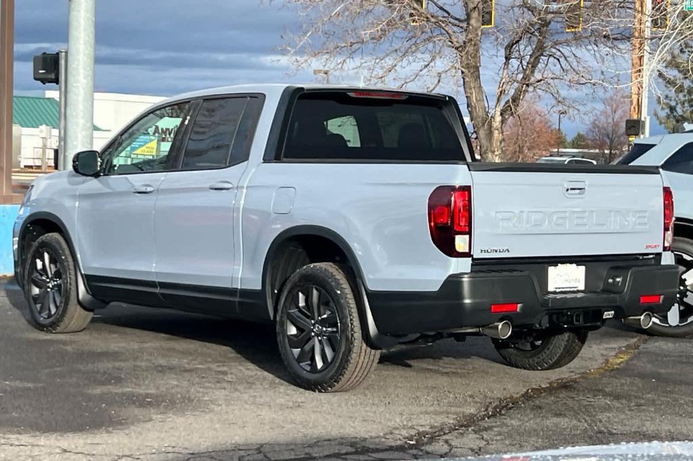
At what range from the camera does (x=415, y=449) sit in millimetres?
5152

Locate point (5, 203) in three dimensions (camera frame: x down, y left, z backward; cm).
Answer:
(-42, 526, -1625)

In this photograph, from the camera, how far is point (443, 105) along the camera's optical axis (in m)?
7.85

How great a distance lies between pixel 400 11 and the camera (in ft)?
84.0

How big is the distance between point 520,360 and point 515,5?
18770 mm

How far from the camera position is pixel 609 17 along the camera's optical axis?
21844mm

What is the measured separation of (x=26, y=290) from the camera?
28.6ft

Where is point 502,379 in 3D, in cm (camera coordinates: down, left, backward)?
(100, -104, -705)

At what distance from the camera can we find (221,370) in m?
7.18

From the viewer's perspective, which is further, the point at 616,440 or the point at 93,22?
the point at 93,22

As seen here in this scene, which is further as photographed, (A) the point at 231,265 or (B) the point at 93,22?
(B) the point at 93,22

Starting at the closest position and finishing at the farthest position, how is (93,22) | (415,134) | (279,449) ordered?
(279,449)
(415,134)
(93,22)

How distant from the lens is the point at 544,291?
19.9ft

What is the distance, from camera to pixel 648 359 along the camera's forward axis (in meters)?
7.95

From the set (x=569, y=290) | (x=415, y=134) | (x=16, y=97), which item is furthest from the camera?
(x=16, y=97)

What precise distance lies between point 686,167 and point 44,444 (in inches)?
244

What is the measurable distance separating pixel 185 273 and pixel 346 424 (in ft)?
6.90

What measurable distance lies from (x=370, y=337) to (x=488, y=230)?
94 centimetres

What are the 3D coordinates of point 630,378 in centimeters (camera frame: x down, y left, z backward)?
(100, -193, -717)

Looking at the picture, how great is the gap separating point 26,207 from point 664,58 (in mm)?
11818

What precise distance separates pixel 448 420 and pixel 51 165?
55454mm

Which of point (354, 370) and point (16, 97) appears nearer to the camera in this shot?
point (354, 370)

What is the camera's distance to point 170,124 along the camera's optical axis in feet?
25.5
